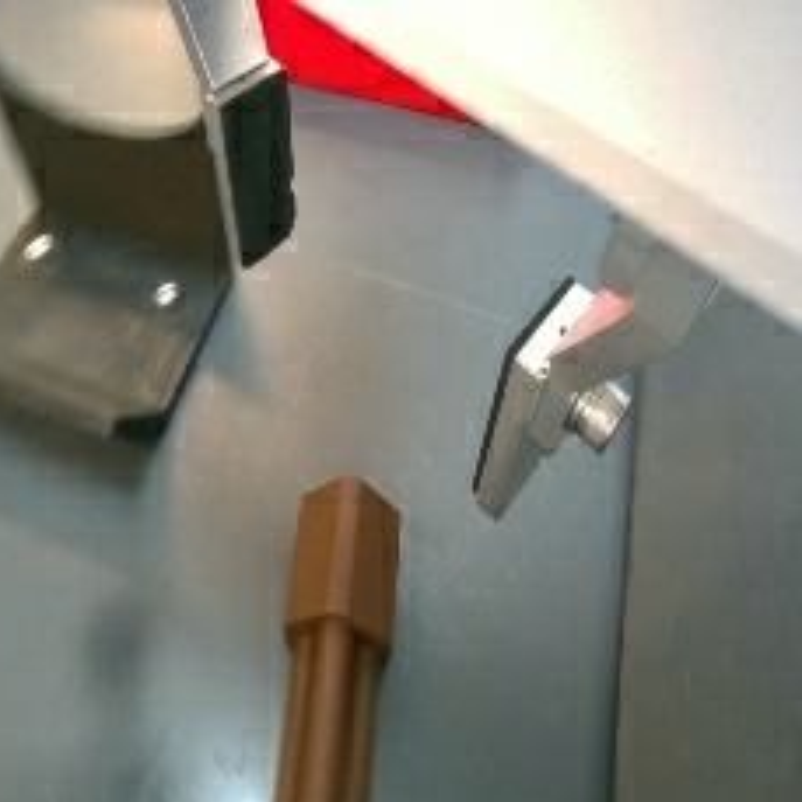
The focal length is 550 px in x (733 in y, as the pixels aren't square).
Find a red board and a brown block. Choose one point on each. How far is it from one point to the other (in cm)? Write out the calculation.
Red board: at (313, 54), depth ≈ 35.1 cm
Brown block: at (341, 614), depth ≈ 18.0 cm
Difference in the image plane ≈ 23.3 cm
Depth difference = 35.1 - 18.0 = 17.1 cm
Total distance = √(difference in the image plane² + depth difference²) = √(23.3² + 17.1²) = 28.9 cm
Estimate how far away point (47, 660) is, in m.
0.210
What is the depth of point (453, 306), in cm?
28.6
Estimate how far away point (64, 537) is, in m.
0.230
